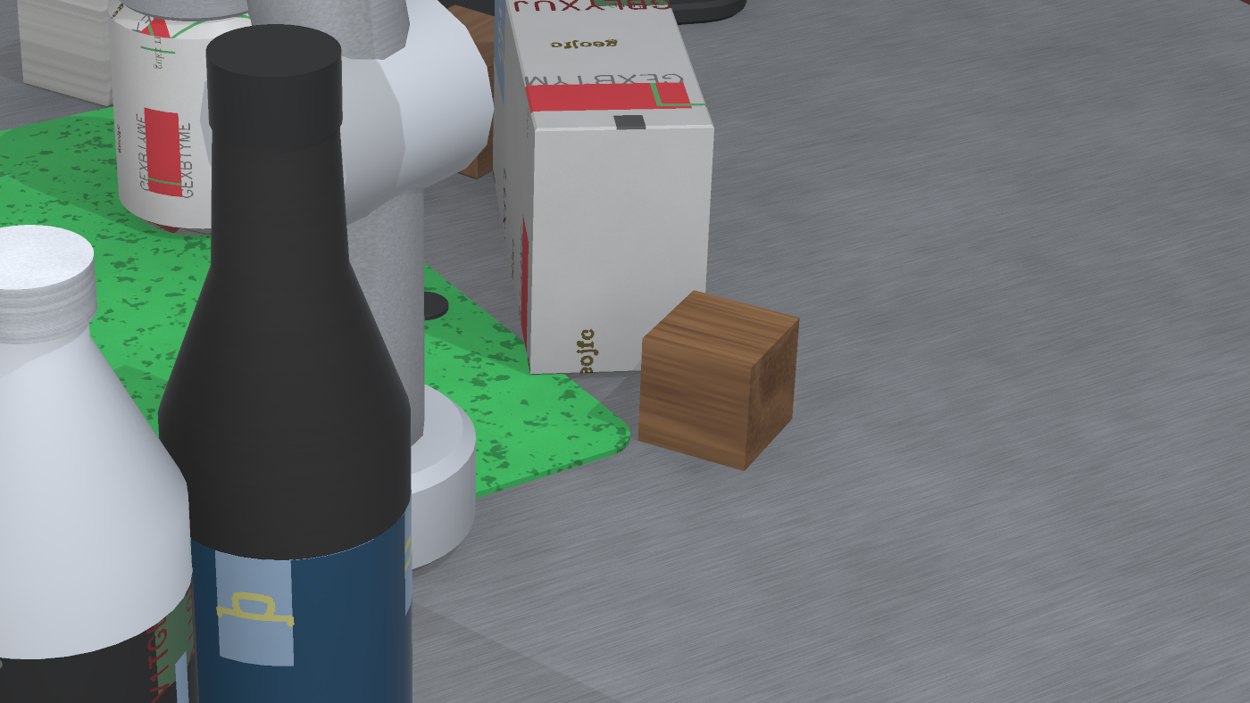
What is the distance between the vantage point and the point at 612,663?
815 mm

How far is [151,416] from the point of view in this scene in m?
0.925

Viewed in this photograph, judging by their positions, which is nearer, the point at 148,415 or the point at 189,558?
the point at 189,558

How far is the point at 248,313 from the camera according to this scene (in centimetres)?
63.3

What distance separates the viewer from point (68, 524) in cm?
59.4

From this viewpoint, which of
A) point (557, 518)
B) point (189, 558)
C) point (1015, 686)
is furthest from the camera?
point (557, 518)

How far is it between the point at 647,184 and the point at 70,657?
1.206ft

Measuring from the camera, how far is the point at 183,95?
1.006 m

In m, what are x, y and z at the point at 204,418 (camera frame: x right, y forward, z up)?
(-0.097, 0.641, -0.016)

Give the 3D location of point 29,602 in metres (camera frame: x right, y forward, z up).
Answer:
(-0.127, 0.595, -0.054)

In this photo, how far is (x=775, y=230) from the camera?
3.496 ft

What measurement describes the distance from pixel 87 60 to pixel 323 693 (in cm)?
52.9

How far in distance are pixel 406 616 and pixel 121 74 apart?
1.286 feet

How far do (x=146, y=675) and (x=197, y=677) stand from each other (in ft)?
0.102

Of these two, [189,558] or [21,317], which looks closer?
[21,317]

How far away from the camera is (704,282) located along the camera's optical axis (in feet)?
3.107

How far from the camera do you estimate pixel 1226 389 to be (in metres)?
0.969
